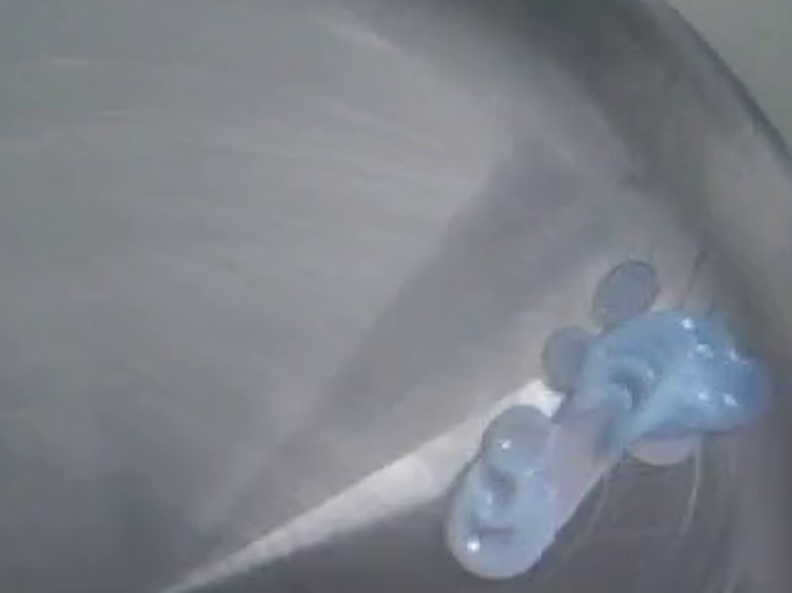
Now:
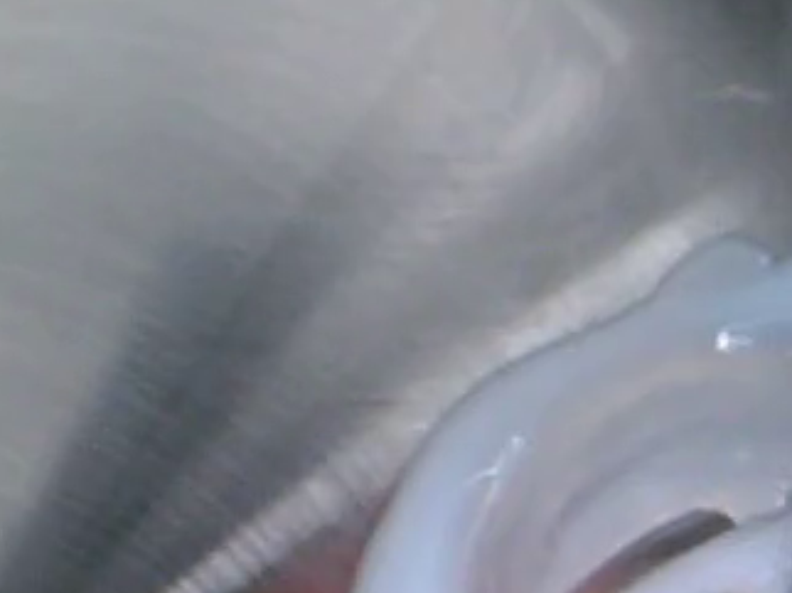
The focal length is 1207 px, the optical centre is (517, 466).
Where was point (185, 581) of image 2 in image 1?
[350, 440]
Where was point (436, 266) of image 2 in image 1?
[484, 276]
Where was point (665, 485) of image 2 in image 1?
[611, 398]
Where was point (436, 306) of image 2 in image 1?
[484, 296]
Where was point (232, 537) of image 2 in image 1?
[375, 417]
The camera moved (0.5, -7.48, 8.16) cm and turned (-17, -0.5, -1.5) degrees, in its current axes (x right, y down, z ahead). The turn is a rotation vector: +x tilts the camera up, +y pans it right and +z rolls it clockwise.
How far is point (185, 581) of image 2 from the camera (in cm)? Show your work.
Same point in image 1: (350, 440)
Lens distortion: small
Without the rotation = (350, 440) rotated by (17, 0.5, 1.5) degrees = (358, 64)
Parallax in y = 64 − 581 = -517 px
Pixels from centre = 64 − 466 = -402 px
Depth = (focal length × move down − pixels from centre × move ahead) / parallax = (1207 × (-7.48) − (-402) × 8.16) / (-517) = (-9028.36 − (-3280.32)) / (-517) = -5748.04 / (-517) = 11.1 cm
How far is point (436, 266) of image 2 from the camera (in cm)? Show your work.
Same point in image 1: (484, 276)
Lens distortion: small
Without the rotation = (484, 276) rotated by (17, 0.5, 1.5) degrees = (502, -122)
Parallax in y = -122 − 266 = -388 px
Pixels from centre = -122 − 466 = -588 px
Depth = (focal length × move down − pixels from centre × move ahead) / parallax = (1207 × (-7.48) − (-588) × 8.16) / (-388) = (-9028.36 − (-4798.08)) / (-388) = -4230.28 / (-388) = 10.9 cm
